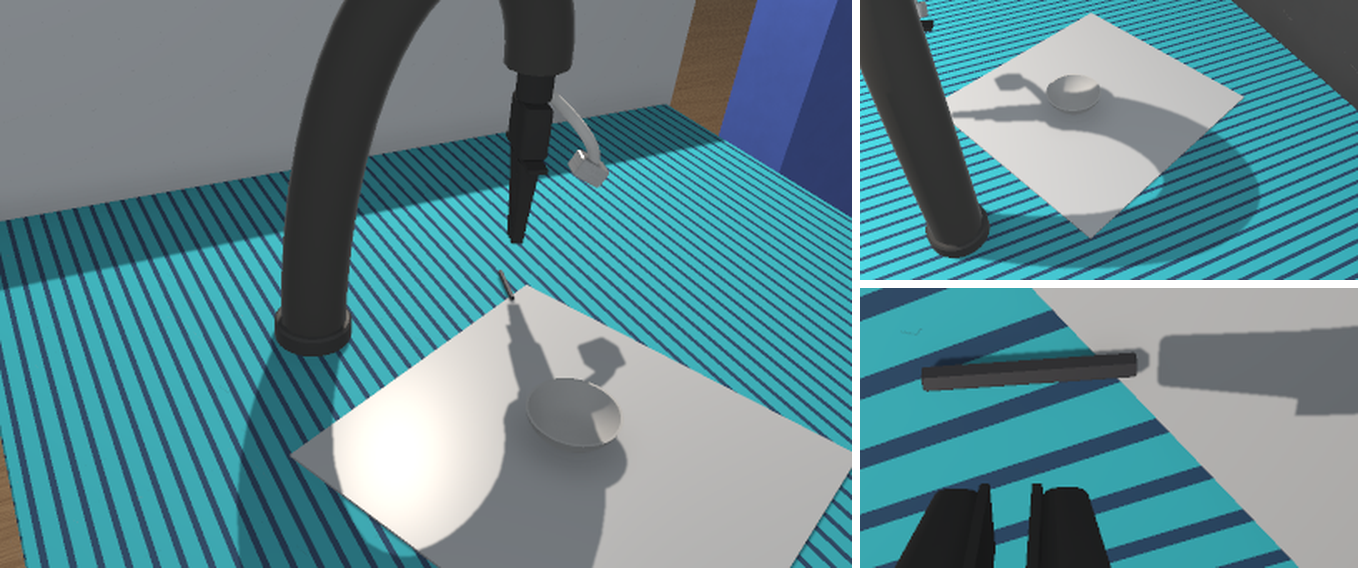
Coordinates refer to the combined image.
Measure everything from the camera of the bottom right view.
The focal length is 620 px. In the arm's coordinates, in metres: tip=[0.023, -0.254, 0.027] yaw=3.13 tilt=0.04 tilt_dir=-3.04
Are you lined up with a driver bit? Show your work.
Driver bit: at (1029, 371)
Going straight down, the gripper lands at: (1020, 364)
Gap right in the picture ≈ 0.003 m
Gap up in the picture ≈ -0.001 m
Picture right, in the arm's axes = (cos(yaw), sin(yaw)) = (cos(3.13), sin(3.13)) = (-1.000, 0.012)
Picture up, in the arm's axes = (-sin(yaw), cos(yaw)) = (-0.012, -1.000)
Move = gap right × picture right + gap up × picture up = 0.003 × (-1.000, 0.012) + (-0.001) × (-0.012, -1.000) = (-0.003, 0.001) m
Target = tip + move = (0.023, -0.254) + (-0.003, 0.001) = (0.020, -0.253) m
Length of the move = √((-0.003)² + 0.001²) = 0.003 m
Lined up (within 0.02 m)? 0.003 < 0.02, so yes
